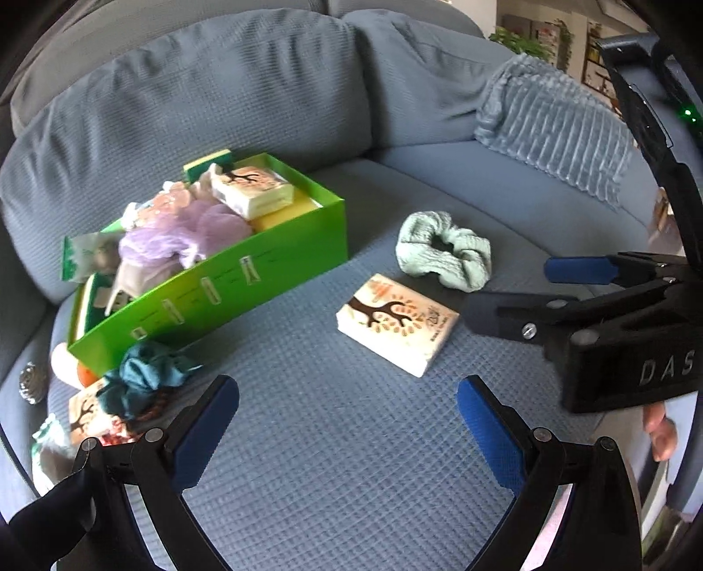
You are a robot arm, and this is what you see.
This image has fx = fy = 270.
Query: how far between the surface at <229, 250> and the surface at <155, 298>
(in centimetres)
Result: 7 cm
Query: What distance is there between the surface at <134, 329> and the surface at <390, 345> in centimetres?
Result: 20 cm
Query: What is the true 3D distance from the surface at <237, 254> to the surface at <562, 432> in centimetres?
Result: 29 cm
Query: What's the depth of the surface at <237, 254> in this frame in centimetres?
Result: 19 cm
